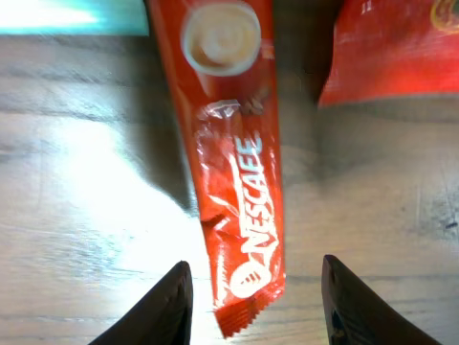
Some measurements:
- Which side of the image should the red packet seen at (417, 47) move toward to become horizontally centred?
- Left.
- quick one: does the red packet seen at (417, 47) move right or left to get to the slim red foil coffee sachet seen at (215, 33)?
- Left.
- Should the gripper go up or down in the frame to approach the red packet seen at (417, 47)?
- Up.
